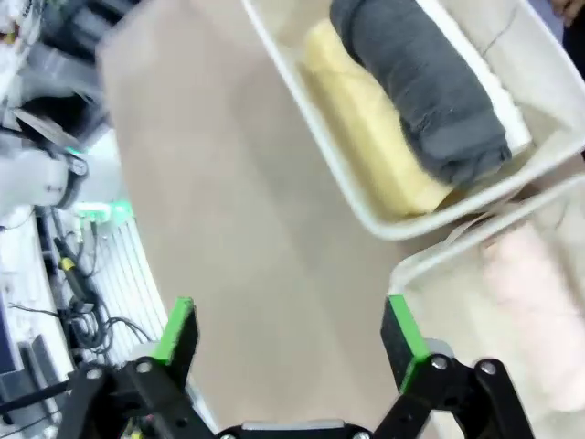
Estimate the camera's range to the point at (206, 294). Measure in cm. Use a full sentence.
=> Measured from the camera, the point at (206, 294) is 43.9 cm away.
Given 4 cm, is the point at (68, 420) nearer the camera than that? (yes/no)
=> No.
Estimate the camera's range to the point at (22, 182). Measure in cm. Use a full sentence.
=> The z-distance from the camera to the point at (22, 182) is 45.7 cm.
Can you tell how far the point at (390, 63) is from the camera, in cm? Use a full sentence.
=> The point at (390, 63) is at a depth of 23.8 cm.
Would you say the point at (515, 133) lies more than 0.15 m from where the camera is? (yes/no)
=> Yes.
